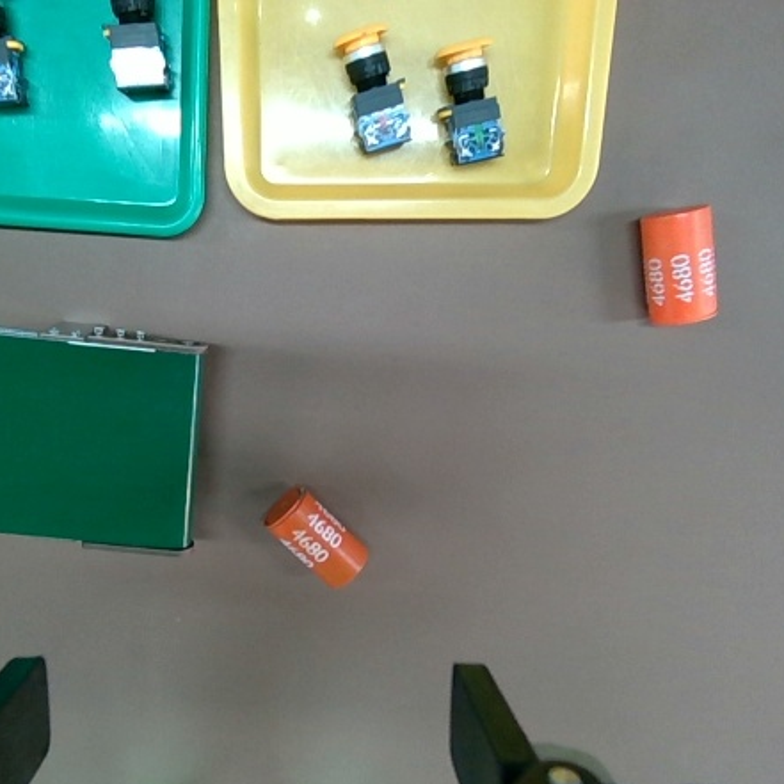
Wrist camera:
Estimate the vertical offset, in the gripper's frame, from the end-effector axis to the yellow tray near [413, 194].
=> Up 190 mm.
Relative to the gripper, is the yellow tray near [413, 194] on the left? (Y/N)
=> N.
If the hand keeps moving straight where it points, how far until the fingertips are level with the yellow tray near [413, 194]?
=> About 359 mm.
